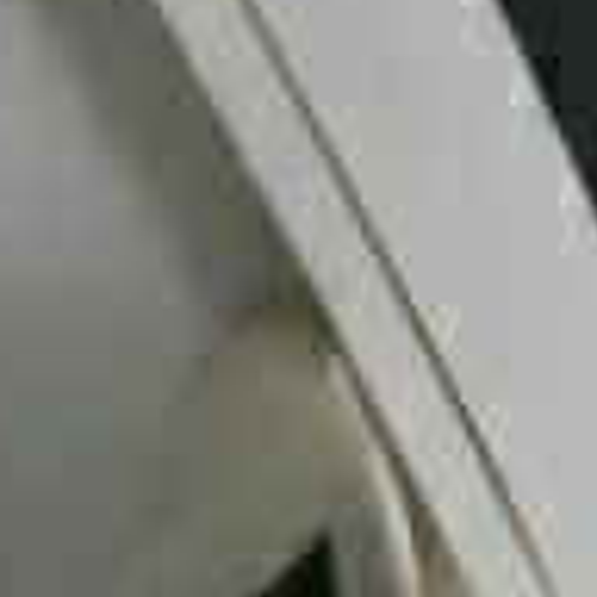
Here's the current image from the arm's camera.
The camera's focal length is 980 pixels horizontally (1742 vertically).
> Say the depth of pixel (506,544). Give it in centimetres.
12.6 centimetres.
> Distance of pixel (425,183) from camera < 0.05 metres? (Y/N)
N.
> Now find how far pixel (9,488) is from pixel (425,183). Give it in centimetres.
6.9 centimetres.
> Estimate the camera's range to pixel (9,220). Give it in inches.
5.6 inches.
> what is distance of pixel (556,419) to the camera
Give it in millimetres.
124 millimetres.
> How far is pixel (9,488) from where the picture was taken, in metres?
0.147 metres.
